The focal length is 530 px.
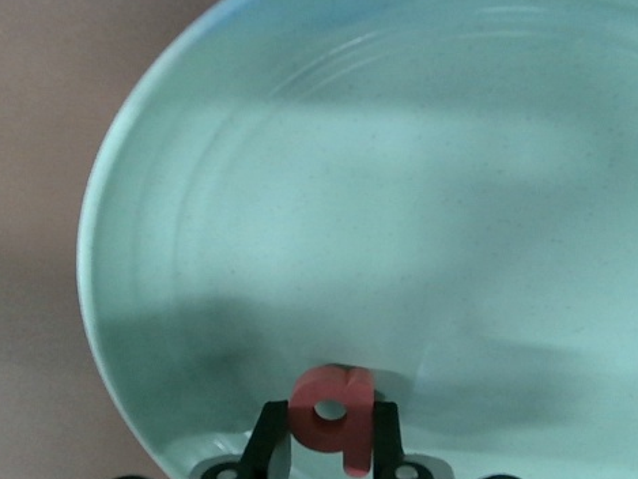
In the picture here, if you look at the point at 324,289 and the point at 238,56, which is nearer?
the point at 238,56

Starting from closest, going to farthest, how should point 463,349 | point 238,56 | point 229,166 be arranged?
point 238,56, point 229,166, point 463,349

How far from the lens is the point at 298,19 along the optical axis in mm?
94

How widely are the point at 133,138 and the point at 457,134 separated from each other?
6.7 centimetres

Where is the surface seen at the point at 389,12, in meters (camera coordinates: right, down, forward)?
(0.013, -0.041, 0.094)

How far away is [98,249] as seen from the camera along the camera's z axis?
0.407ft

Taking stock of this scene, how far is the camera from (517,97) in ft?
0.344

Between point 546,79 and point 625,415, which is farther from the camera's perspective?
point 625,415

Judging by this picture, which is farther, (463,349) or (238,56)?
(463,349)

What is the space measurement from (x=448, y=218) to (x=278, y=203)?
41 millimetres

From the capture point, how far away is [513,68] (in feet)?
0.332

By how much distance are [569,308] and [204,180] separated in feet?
0.309

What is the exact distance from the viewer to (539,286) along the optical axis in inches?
4.99

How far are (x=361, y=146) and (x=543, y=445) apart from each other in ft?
0.348

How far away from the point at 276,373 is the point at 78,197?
0.244 ft

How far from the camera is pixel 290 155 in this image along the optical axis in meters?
0.122

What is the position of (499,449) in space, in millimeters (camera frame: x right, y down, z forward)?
(55, 64, 157)

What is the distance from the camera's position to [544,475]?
157 millimetres

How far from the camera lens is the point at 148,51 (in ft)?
0.404

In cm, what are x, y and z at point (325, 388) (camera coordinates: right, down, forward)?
(0.2, 4.2, 14.9)

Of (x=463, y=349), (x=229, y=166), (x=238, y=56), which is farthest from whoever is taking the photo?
(x=463, y=349)

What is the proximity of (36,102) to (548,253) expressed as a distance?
5.19 inches

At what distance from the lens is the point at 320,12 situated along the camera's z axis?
94mm
